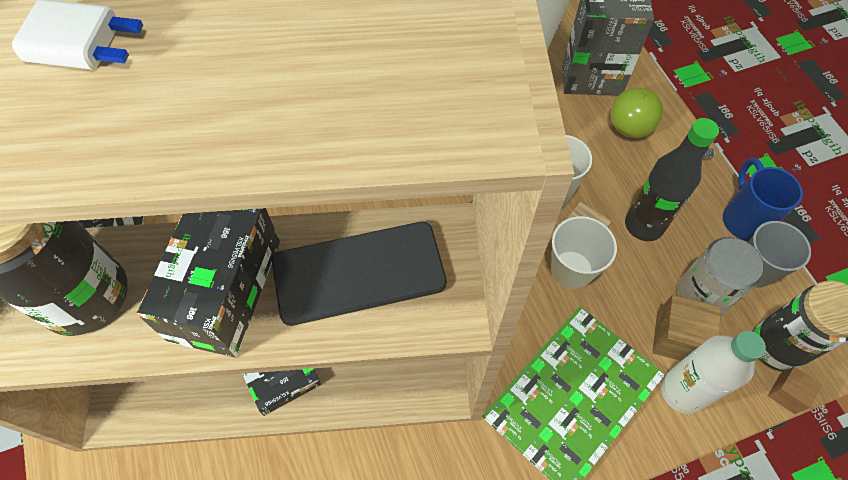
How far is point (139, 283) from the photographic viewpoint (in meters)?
0.588

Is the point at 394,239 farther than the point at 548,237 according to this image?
Yes

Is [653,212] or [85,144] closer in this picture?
[85,144]

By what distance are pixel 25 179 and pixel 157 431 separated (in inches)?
22.61

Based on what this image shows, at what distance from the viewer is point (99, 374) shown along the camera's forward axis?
549 millimetres

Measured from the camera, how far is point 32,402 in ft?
2.271

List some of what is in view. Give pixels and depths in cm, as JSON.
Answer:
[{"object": "cup", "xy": [581, 251], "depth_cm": 91.8}, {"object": "bottle", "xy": [670, 183], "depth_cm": 81.3}]

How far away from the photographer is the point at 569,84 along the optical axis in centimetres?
104.6

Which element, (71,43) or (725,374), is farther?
(725,374)

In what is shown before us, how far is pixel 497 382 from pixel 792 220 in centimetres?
131.2

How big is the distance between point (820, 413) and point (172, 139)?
5.444 ft

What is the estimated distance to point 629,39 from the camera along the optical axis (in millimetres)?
953

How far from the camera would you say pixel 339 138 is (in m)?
0.322

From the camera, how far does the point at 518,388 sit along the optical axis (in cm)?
82.4

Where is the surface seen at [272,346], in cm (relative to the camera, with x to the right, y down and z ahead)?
(-13.3, 9.4, 56.0)

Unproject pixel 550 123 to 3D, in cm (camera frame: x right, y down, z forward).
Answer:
(6.5, -6.0, 32.6)

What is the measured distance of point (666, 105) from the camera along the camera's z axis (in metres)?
1.056

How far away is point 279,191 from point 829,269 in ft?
5.866
